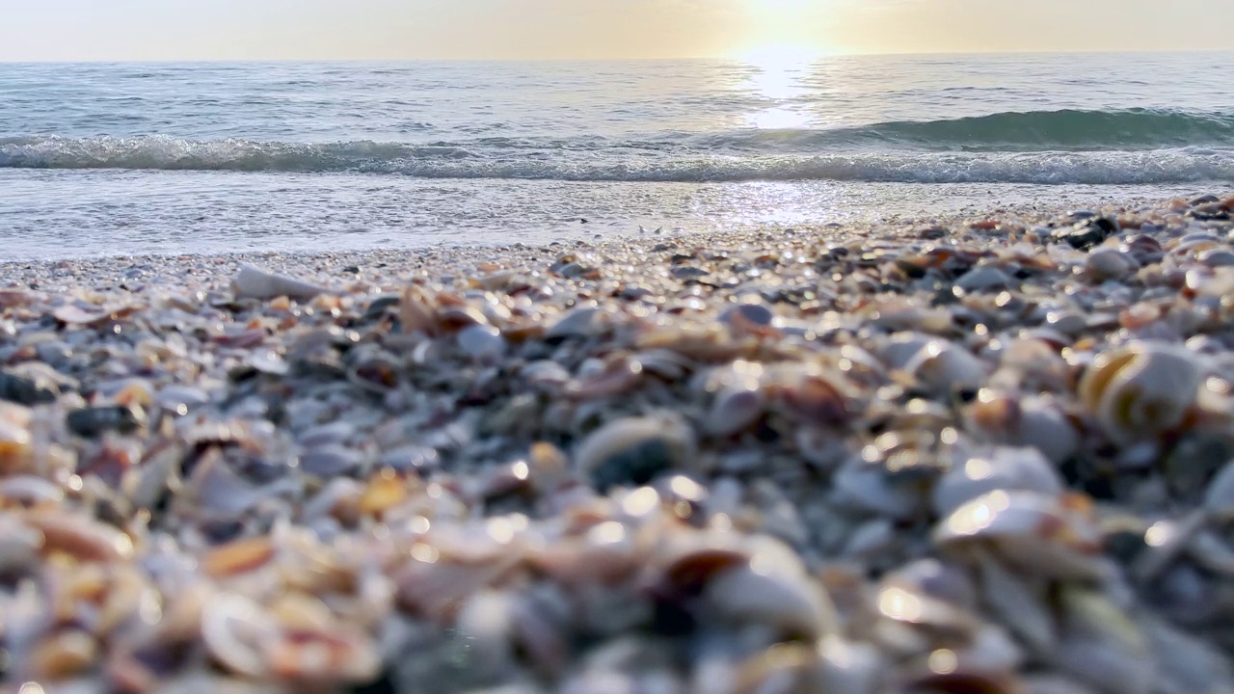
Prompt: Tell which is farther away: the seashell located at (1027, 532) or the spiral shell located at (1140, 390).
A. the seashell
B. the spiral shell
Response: B

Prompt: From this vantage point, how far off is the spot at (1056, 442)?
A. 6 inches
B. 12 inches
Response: B

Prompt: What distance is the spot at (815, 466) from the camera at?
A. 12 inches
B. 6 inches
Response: A

